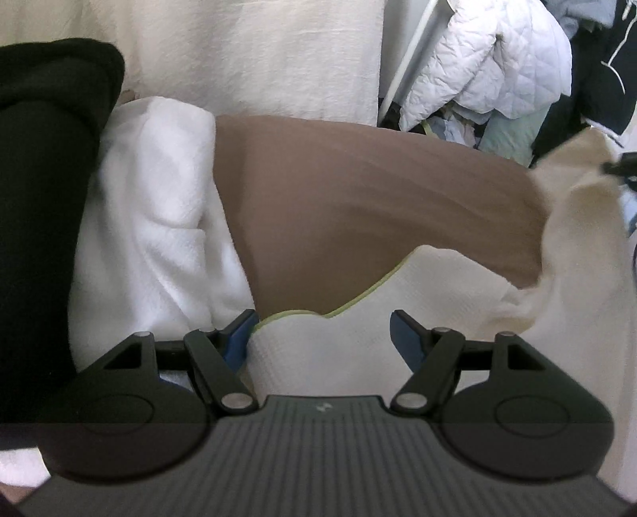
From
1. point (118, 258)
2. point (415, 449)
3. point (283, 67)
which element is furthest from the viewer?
point (283, 67)

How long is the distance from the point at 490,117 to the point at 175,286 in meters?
1.11

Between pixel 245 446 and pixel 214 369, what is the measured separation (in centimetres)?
3.1

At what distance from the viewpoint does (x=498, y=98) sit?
72.7 cm

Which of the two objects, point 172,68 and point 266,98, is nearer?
point 172,68

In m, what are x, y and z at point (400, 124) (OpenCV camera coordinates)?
(0.235, -0.407, 0.804)

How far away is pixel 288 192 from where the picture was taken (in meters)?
0.24

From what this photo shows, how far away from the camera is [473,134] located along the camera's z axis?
93.2 cm

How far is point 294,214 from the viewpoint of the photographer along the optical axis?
227mm

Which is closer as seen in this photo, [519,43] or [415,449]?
[415,449]

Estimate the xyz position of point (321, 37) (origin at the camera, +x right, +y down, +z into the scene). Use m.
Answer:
(-0.001, -0.388, 0.412)

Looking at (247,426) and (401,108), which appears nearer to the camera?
(247,426)

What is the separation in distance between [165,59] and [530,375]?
0.50m

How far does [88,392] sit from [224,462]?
0.04m

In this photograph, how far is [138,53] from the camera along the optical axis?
11.08 inches

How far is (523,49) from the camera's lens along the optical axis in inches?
20.66

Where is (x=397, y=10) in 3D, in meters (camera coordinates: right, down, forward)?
(0.198, -0.656, 0.554)

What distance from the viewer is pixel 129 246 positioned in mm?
122

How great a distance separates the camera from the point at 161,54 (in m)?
0.30

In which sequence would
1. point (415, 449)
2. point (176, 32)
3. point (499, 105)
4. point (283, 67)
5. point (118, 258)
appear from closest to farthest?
1. point (415, 449)
2. point (118, 258)
3. point (176, 32)
4. point (283, 67)
5. point (499, 105)

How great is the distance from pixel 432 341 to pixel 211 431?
0.08m

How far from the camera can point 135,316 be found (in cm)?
11.1

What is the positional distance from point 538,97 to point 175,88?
101.0 centimetres
